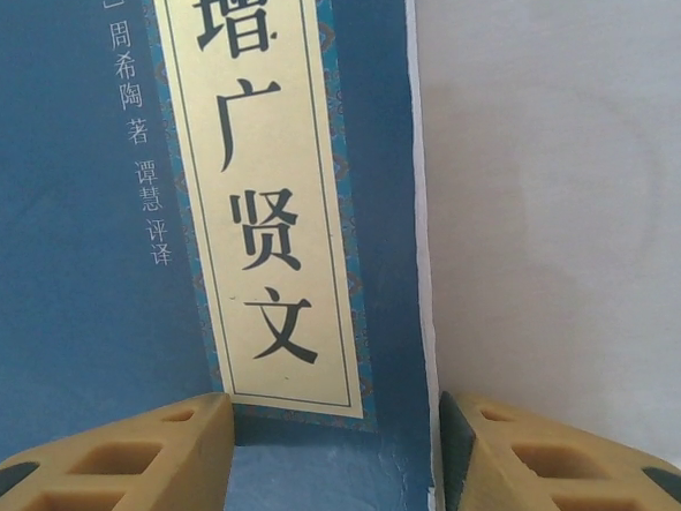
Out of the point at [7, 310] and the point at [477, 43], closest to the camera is the point at [477, 43].
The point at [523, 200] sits 0.08 m from the camera.
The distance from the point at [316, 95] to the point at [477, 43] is 0.03 m.
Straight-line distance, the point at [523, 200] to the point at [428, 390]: 0.04 m.
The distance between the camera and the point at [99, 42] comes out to 0.09 m.
